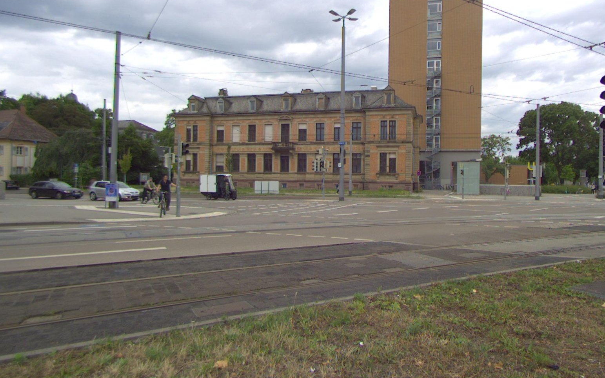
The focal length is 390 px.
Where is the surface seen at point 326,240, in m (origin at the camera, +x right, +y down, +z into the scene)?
(0.57, 1.16, 9.06)

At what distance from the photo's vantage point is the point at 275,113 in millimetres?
55814

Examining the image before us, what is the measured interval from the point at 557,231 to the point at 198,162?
53104mm

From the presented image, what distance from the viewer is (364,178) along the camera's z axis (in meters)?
51.1

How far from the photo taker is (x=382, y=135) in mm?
50550

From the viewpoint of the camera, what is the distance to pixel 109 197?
822 inches

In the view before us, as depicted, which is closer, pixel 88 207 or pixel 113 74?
pixel 88 207

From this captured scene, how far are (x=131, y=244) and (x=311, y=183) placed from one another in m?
45.6

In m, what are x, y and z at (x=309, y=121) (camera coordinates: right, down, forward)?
(1.00, -9.21, 54.34)

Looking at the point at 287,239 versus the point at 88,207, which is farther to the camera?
the point at 88,207

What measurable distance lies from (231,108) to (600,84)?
54.4 meters

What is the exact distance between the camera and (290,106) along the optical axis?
55.2 meters

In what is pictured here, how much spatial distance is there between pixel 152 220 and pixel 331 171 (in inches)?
1574

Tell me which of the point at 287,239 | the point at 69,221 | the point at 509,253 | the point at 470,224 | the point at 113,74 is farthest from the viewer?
the point at 113,74

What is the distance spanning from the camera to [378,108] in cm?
5037

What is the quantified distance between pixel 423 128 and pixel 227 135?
3912cm

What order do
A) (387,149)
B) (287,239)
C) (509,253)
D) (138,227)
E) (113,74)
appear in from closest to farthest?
1. (509,253)
2. (287,239)
3. (138,227)
4. (113,74)
5. (387,149)

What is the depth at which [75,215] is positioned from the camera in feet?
50.9

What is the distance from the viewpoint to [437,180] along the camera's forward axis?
245 feet

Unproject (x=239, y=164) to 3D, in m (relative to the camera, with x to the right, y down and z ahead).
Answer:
(-9.18, -3.56, 57.81)

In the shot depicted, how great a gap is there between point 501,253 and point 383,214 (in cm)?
906

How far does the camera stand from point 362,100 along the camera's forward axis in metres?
52.4

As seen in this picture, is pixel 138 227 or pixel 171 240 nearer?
pixel 171 240
